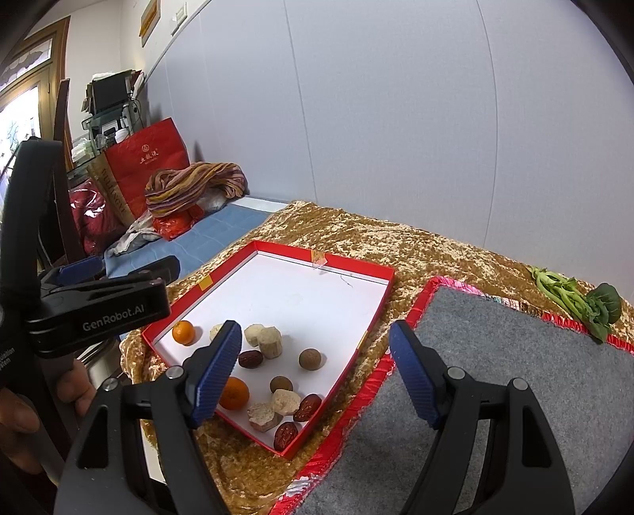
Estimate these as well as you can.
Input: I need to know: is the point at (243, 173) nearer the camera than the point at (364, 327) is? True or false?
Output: False
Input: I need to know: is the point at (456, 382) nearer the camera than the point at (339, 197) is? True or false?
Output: True
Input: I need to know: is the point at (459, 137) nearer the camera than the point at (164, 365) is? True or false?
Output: False
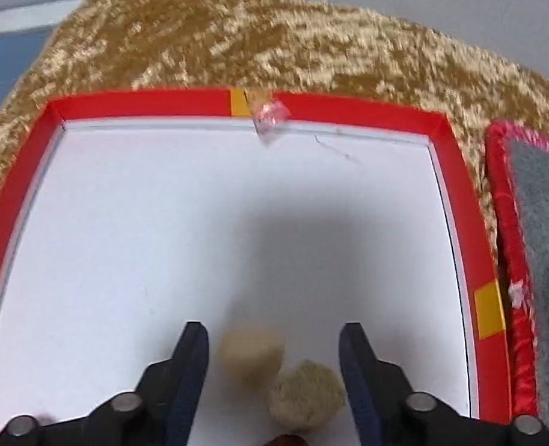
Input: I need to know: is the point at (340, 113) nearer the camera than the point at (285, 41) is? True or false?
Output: True
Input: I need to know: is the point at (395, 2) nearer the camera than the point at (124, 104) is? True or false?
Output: False
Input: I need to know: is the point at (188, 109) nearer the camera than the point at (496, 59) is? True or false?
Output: True
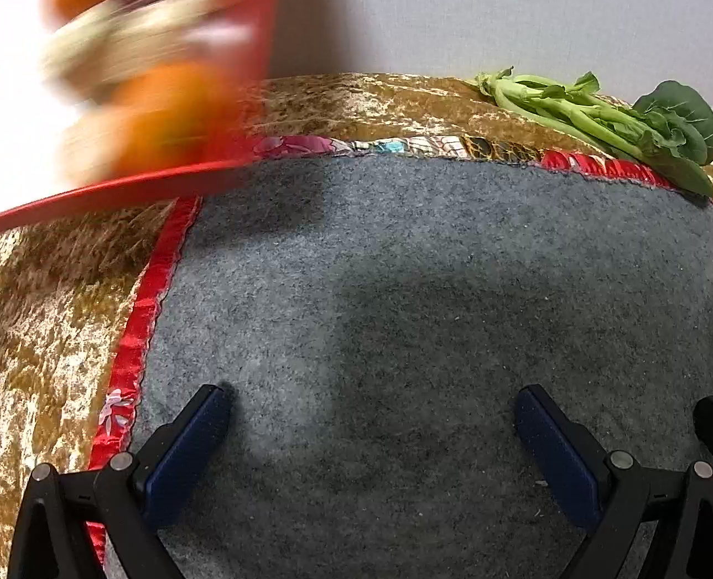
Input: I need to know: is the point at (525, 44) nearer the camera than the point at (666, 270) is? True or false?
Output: False
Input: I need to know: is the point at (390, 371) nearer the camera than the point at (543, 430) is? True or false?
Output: False
